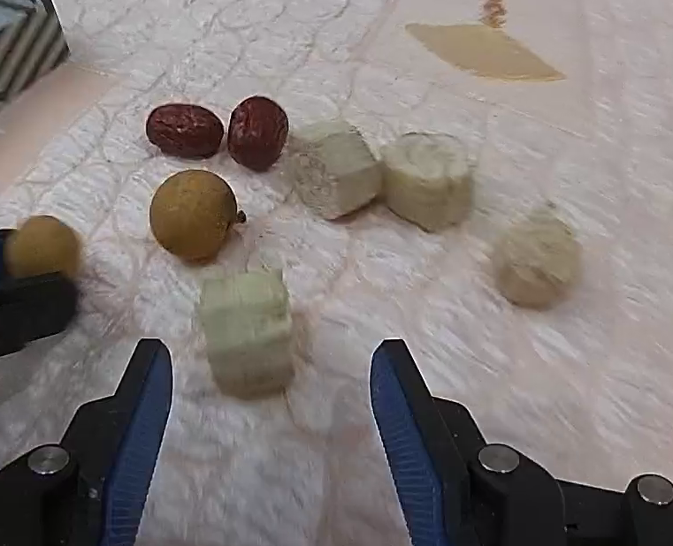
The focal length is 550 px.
Which sits in front relative to the camera, the surface at [576, 342] or the pale cut chunk at [247, 330]?
(A) the pale cut chunk at [247, 330]
(B) the surface at [576, 342]
=> A
Estimate how far the surface at [576, 342] lies from the pale cut chunk at [247, 330] in the physical scene.
(A) 54 mm
(B) 94 mm
(C) 31 mm
=> B
What's the camera's distance to the surface at [454, 413]?
(A) 204 mm
(B) 48 mm
(C) 99 mm
(D) 420 mm
=> C
Tell me: the surface at [594, 474] or the surface at [583, 329], which is nearer the camera?
(A) the surface at [594, 474]
(B) the surface at [583, 329]
=> A
How much further away from here is the surface at [570, 30] than the surface at [443, 523]?
(A) 166 mm
(B) 1410 mm
(C) 338 mm
(D) 691 mm
=> A
